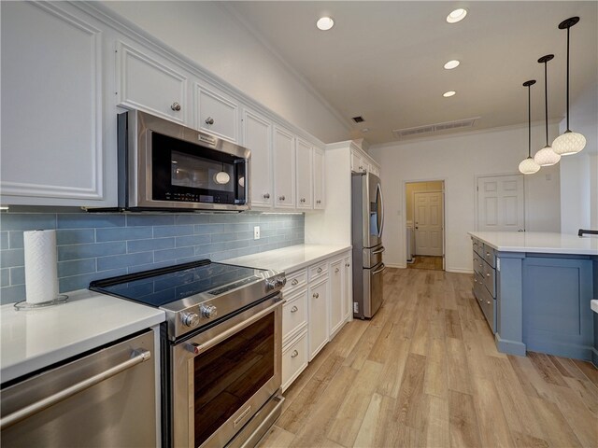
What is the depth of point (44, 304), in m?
1.029
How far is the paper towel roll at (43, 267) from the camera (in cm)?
101.7
